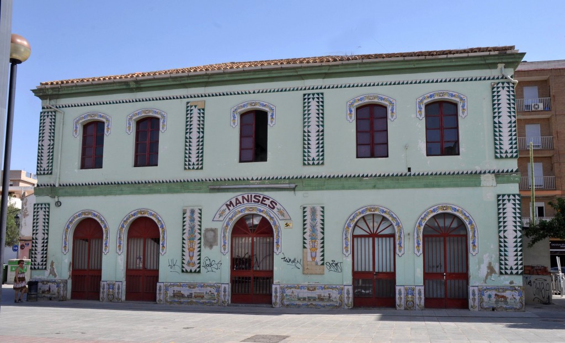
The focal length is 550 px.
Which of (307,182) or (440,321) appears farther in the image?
(307,182)

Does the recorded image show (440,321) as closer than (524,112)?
Yes

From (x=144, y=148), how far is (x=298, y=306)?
26.0 feet

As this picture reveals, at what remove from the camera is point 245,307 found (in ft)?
57.6

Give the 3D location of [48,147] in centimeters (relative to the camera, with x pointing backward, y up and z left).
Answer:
(-2059, 90, 879)

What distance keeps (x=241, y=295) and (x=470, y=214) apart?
777cm

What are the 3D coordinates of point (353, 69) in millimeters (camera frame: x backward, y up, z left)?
(-18047, 3367, -2351)

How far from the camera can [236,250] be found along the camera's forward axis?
18453 millimetres

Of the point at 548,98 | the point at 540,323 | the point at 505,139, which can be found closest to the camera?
the point at 540,323

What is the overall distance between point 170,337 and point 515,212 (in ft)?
35.2

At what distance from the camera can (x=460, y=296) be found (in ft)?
54.7

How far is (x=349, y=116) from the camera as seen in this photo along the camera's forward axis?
59.0 ft

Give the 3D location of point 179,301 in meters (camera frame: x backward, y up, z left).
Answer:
(-18.42, -4.36, 3.46)

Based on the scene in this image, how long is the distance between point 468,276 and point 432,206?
2.34m

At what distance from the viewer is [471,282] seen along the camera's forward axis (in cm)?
1641

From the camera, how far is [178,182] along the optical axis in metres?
19.0

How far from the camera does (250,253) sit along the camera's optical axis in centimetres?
1833

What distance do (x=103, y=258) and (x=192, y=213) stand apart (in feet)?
12.2

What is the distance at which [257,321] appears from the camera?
14.4 metres

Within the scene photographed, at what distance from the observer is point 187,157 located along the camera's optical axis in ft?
62.7

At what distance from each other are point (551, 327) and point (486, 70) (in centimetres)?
808

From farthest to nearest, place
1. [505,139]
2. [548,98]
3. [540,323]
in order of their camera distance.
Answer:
[548,98]
[505,139]
[540,323]

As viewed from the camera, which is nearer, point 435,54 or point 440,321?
point 440,321
